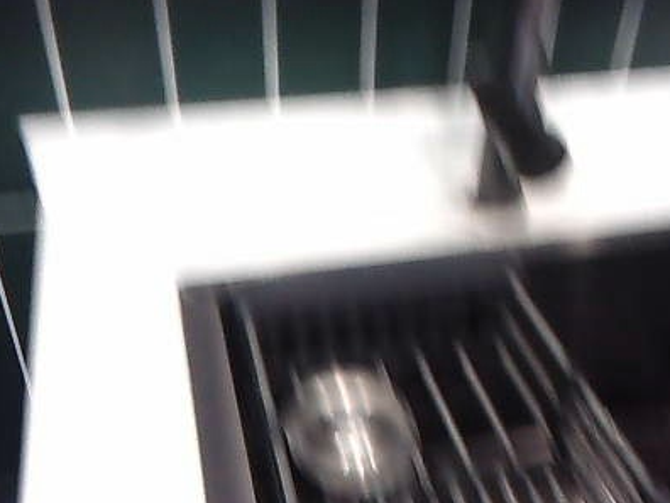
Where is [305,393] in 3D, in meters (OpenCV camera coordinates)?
(-0.020, 0.097, 0.522)

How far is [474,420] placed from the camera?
0.532 meters

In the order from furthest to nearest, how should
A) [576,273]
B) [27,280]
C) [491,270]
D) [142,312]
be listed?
[27,280]
[576,273]
[491,270]
[142,312]

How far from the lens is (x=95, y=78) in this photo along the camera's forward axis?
1.845ft

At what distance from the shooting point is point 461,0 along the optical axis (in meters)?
0.598

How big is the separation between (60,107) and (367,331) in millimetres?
275

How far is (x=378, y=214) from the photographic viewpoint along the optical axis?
60.8cm

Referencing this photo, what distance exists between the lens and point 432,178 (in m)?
0.654

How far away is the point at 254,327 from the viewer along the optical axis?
1.686 ft

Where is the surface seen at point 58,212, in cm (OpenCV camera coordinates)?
(-21.0, -2.9, 59.2)

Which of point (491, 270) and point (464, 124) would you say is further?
point (464, 124)

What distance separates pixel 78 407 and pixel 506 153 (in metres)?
0.335

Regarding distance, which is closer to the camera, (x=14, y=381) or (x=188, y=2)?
(x=188, y=2)

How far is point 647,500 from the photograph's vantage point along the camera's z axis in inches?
15.99

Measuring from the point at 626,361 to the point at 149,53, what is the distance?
1.517ft

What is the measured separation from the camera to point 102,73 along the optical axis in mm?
561

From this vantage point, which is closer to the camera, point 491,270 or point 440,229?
point 491,270

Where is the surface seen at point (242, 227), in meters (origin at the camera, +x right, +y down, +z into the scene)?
(-0.070, -0.018, 0.585)

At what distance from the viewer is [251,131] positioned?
609mm

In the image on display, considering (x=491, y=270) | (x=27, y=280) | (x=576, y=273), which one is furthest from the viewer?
(x=27, y=280)

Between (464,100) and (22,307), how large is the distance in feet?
1.336

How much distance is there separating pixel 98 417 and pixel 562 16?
471mm

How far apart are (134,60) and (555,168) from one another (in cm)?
30.8
